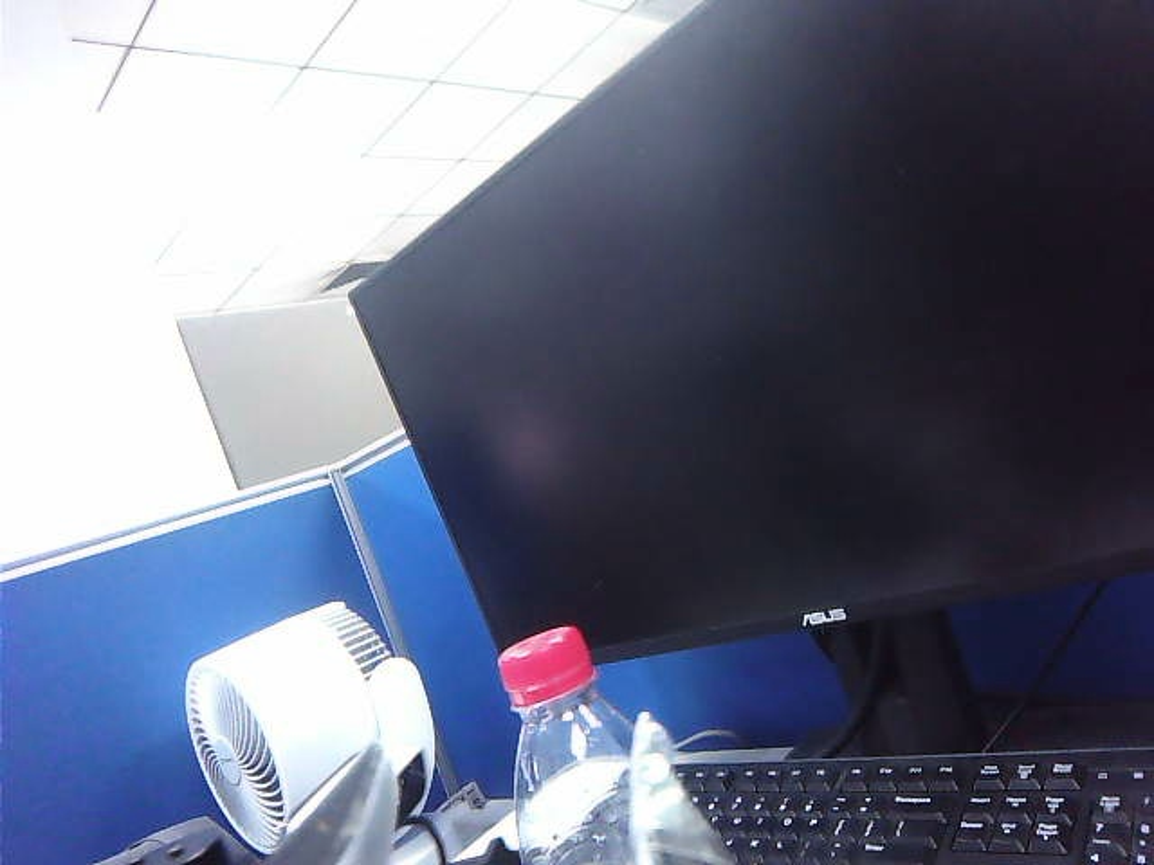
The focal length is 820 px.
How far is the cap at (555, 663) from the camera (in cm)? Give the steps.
Physical span ≈ 3.0 cm
Edges: (504, 683), (590, 651)
Apparent span = sqrt((590 - 504)^2 + (683 - 651)^2) = 92 px
Distance = focal length * physical span / apparent span = 820 * 3.0 / 92 = 26.7 cm
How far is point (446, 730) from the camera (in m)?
1.00
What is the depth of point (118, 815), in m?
0.76
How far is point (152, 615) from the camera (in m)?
0.83
